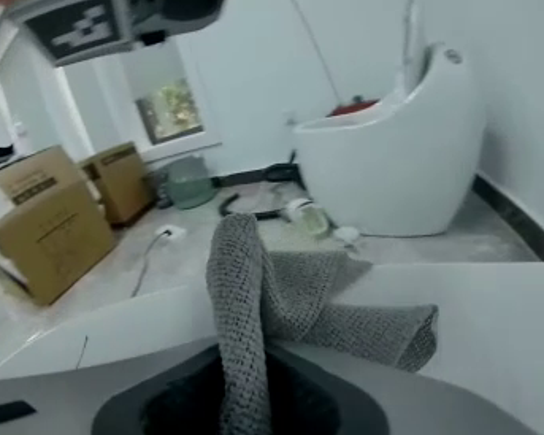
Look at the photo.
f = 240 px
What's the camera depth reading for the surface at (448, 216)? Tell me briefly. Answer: It's roughly 2.6 feet from the lens.
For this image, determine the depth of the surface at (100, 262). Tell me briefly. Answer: Around 4.0 feet.
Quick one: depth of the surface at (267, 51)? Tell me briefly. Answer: The camera is 4.7 feet from the surface at (267, 51).
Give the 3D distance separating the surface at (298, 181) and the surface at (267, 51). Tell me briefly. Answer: Close to 3.0 feet.
